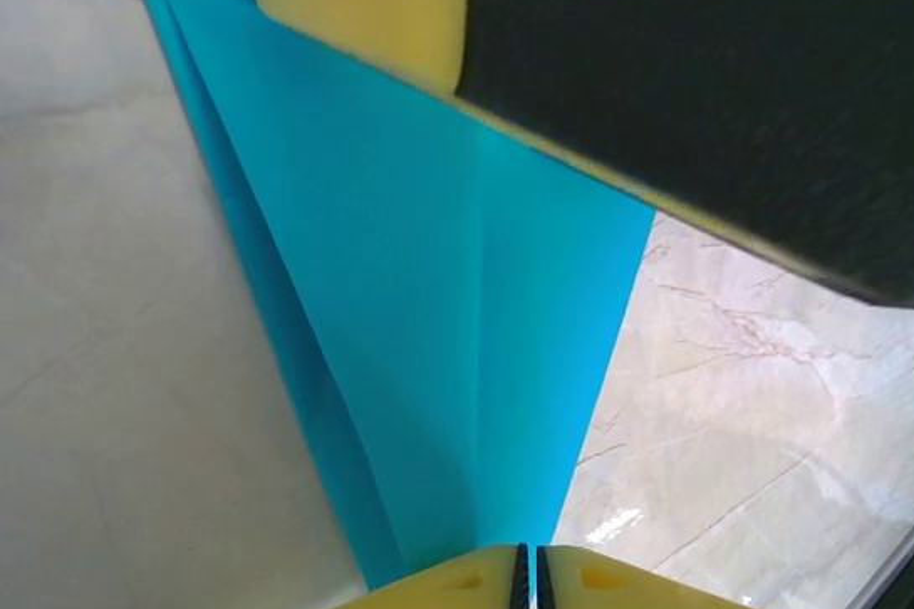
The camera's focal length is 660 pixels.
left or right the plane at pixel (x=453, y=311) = left
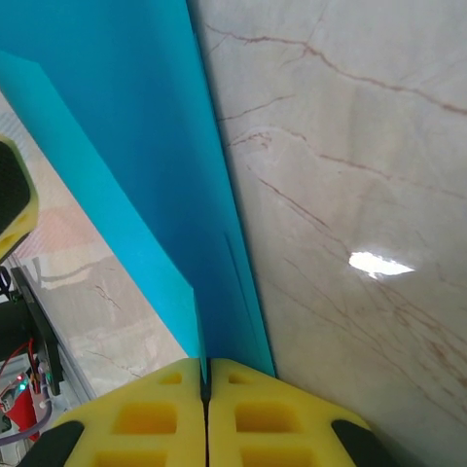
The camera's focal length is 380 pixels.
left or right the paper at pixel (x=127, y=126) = left
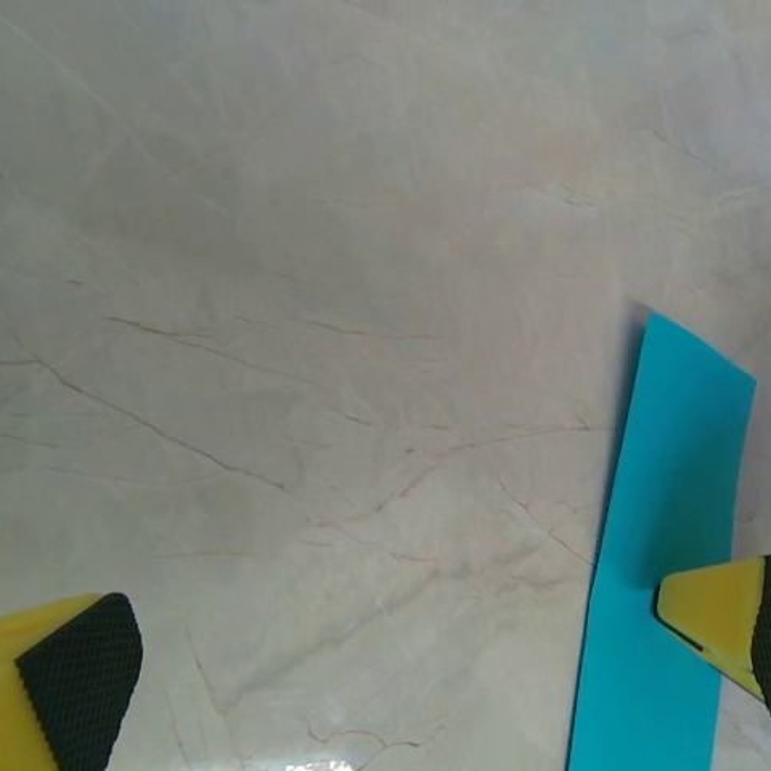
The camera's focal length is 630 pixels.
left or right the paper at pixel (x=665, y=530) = right
